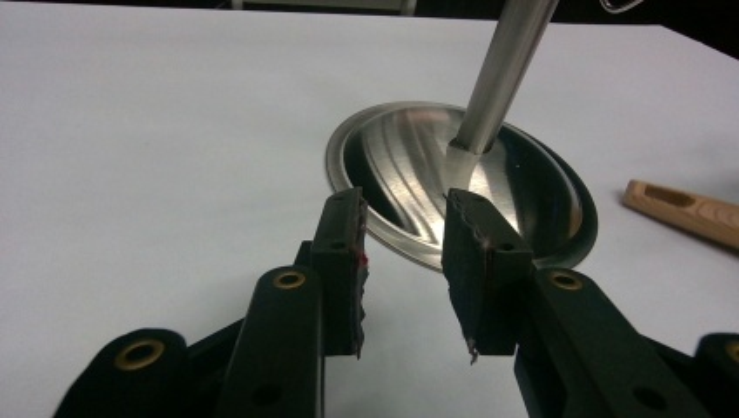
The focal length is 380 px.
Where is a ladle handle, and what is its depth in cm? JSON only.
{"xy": [516, 39], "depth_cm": 15.4}
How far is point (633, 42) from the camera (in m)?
0.479
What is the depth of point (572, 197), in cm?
19.9
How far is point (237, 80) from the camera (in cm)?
24.5
